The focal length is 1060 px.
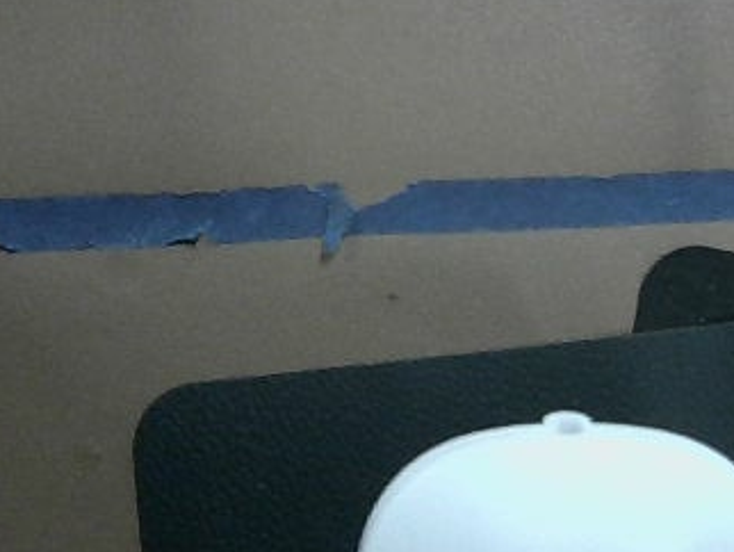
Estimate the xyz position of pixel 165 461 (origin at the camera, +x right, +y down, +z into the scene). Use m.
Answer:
(-0.035, 0.032, 0.192)

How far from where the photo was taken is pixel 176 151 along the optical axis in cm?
19.8

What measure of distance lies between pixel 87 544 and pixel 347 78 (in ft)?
0.310

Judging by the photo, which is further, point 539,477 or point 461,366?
point 461,366

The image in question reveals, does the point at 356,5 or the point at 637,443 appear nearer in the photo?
the point at 637,443

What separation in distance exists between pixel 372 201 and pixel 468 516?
3.25 inches

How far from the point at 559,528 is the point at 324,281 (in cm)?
8.4

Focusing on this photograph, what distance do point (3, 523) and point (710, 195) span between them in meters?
0.140

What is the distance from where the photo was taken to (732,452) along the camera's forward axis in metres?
0.181

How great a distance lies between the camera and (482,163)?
19.6 centimetres

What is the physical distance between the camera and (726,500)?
0.411 feet

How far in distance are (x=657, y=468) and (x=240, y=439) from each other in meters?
0.087

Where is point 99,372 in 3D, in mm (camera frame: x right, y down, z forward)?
(-47, 17, 195)

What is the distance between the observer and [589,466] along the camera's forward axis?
0.414ft

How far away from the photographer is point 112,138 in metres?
0.198

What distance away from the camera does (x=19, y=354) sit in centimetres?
19.6

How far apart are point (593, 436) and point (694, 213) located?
79mm

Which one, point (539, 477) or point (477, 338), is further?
point (477, 338)

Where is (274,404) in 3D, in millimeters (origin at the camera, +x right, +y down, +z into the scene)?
(-16, 23, 192)

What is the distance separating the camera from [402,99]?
0.197 m

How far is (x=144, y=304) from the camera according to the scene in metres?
0.196
